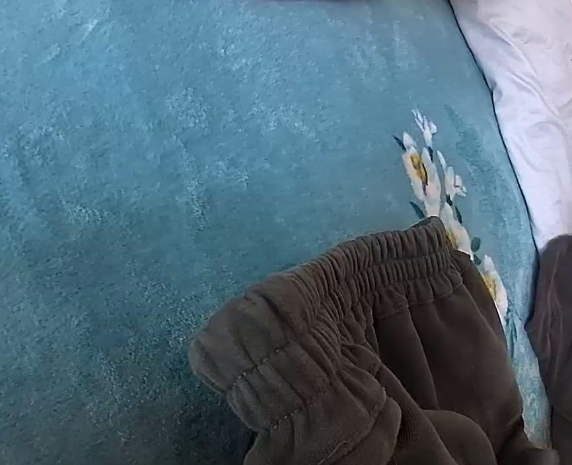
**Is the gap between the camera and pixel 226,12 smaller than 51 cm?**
yes

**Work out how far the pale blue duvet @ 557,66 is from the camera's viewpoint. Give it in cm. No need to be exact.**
43 cm

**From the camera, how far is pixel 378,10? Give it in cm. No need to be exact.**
34 cm

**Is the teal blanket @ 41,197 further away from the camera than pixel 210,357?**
yes

